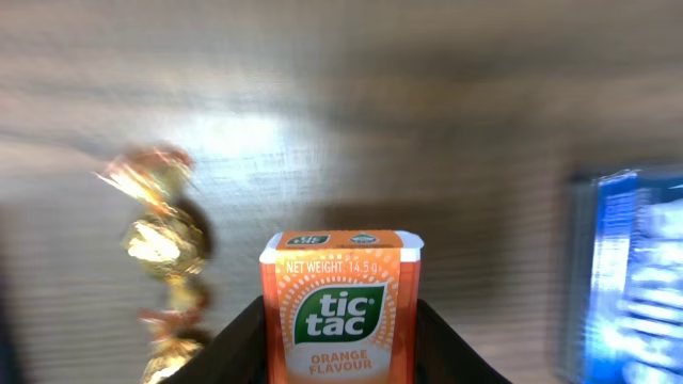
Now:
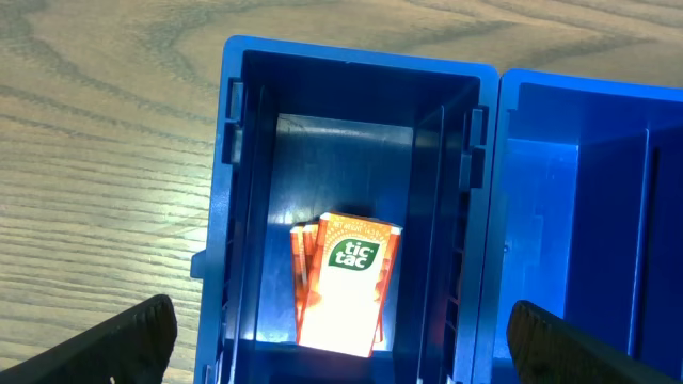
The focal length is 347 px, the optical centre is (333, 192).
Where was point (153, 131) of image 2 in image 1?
out of view
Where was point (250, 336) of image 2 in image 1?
out of view
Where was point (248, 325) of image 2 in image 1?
out of view
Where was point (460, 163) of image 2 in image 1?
out of view
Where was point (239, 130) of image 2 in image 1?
out of view
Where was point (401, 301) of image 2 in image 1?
out of view
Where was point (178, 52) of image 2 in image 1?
out of view
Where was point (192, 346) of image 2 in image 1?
out of view
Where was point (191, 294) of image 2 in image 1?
out of view
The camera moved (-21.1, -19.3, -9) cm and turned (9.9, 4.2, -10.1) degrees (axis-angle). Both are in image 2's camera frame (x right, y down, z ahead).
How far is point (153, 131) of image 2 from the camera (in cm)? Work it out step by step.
Same point in image 1: out of view, so can't triangulate
Estimated depth ≈ 19.5 cm
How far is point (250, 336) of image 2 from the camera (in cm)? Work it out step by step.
Same point in image 1: out of view, so can't triangulate
Estimated depth ≈ 17.9 cm
